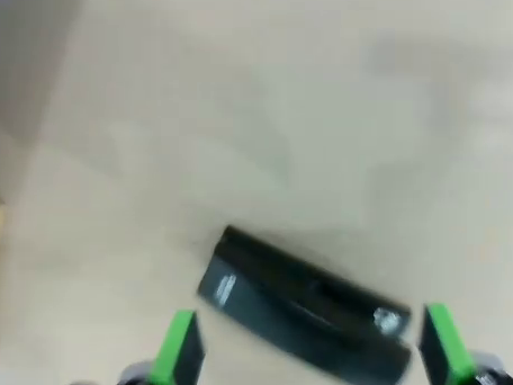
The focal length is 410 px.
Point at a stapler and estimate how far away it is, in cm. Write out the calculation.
Pixel: (305, 309)
Opposite edges: (207, 267), (409, 360)
Size in pixels = sqrt((409 - 207)^2 + (360 - 267)^2) = 222 px
Actual size: about 10.8 cm
Depth = focal length * actual size / size in pixels = 410 * 10.8 / 222 = 19.9 cm
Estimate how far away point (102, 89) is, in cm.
20.4
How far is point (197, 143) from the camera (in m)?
0.21
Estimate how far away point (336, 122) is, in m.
0.21
